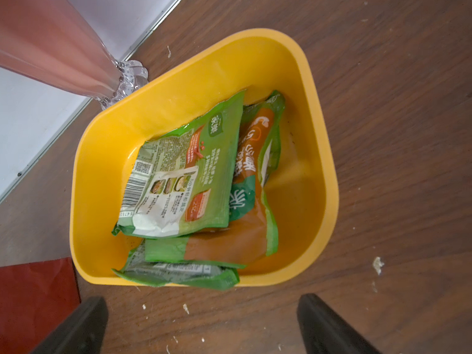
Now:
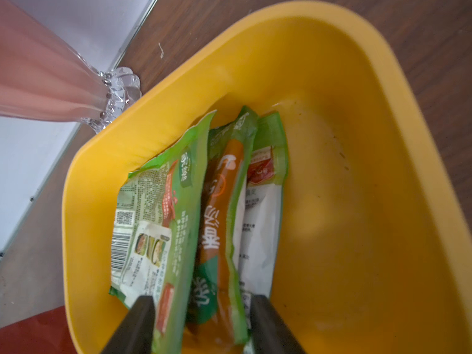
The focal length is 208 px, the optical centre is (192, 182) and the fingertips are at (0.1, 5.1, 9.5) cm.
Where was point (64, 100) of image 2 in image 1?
[88, 75]
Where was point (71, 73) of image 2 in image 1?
[96, 57]
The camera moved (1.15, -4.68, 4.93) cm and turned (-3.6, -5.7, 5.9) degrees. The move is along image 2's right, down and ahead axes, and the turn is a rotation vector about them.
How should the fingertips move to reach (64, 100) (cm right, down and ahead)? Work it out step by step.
Match in image 1: (88, 75)
Lens distortion: small
With the camera's turn undone = (88, 75) rotated by (3.6, 5.7, -5.9) degrees = (99, 74)
Parallax in x = 99 - 64 = 35 px
Pixels from centre = 99 - 192 = -93 px
Depth = (focal length * move right - pixels from centre * move ahead) / parallax = (208 * 1.15 - (-93) * 4.93) / 35 = (239.2 - (-458.49)) / 35 = 697.69 / 35 = 19.9 cm
Right of the camera ~ -12.4 cm
Down from the camera ~ -7.4 cm
Offset = (right, down, depth) - fingertips = (-12.4, -7.4, 19.9) - (0.1, 5.1, 9.5) = (-12.5, -12.5, 10.4) cm
Would closing now pinch that exact spot? no
